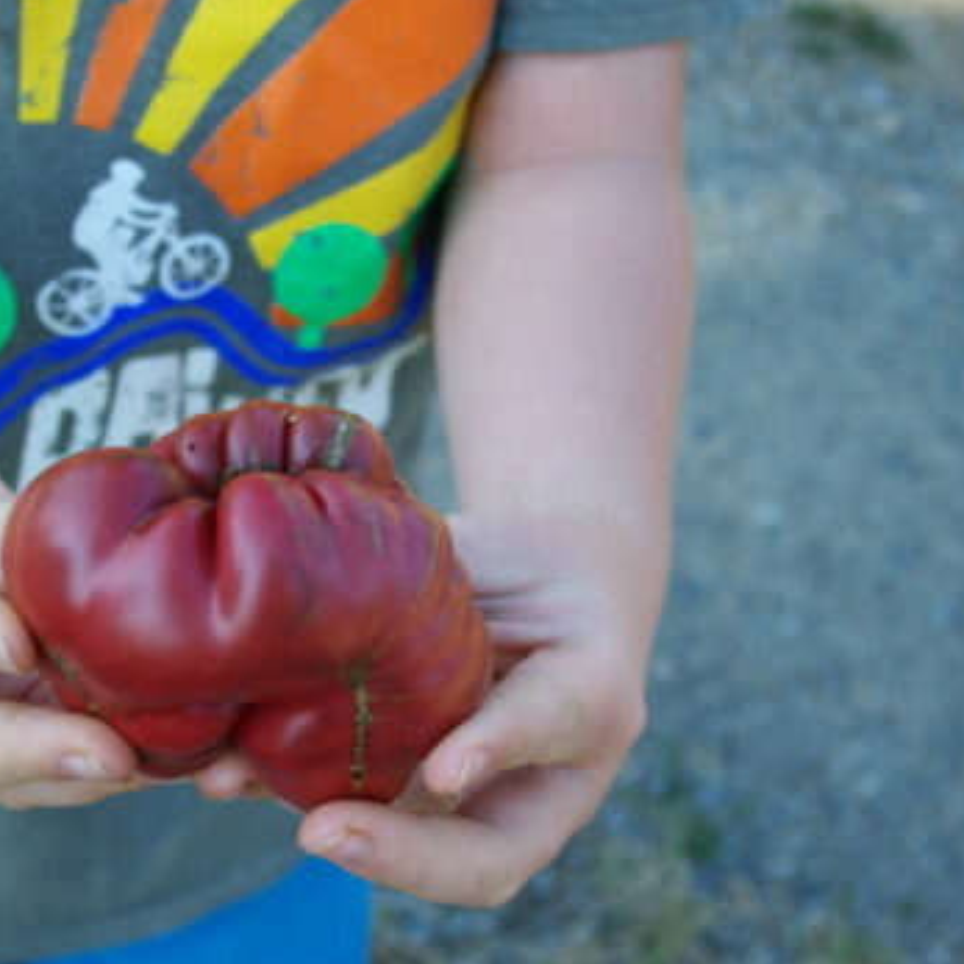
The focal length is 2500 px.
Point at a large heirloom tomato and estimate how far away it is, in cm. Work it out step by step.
Pixel: (254, 601)
Opposite edges: (15, 518), (487, 684)
Size in the image = √((487 − 15)² + (684 − 518)²) = 500 px
Real size ≈ 10.5 cm
Depth = focal length × real size ÷ size in the image = 2500 × 10.5 ÷ 500 = 52.5 cm
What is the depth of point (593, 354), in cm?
65.3
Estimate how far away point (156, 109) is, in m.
0.65
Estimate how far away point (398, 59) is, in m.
0.65
